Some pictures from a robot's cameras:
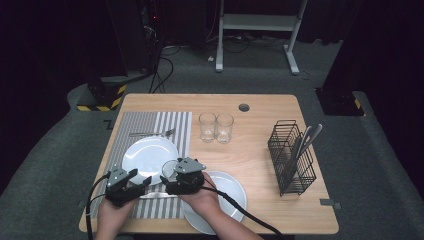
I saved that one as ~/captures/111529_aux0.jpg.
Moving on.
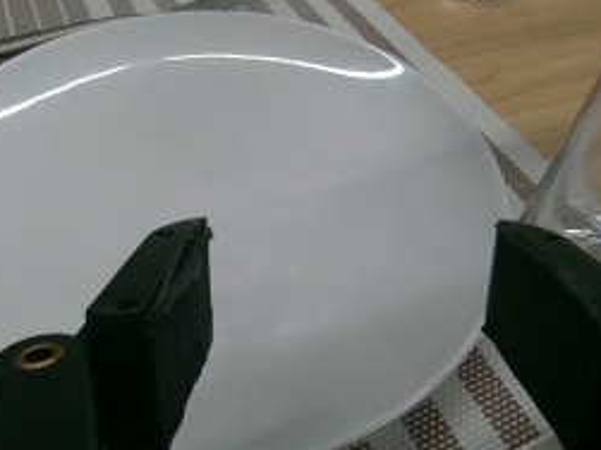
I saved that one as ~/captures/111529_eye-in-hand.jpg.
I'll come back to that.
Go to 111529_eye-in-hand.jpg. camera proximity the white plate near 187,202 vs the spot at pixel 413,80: The white plate near 187,202
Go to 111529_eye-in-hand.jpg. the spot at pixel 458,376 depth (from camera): 6.1 inches
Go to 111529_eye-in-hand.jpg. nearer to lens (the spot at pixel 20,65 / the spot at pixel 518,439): The spot at pixel 518,439
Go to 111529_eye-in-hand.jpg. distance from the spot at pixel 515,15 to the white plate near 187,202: 9.1 inches
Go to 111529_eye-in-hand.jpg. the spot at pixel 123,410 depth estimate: 2.6 inches
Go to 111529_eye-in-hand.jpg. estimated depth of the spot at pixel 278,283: 6.5 inches
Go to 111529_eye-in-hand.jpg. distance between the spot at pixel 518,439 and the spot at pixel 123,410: 4.7 inches
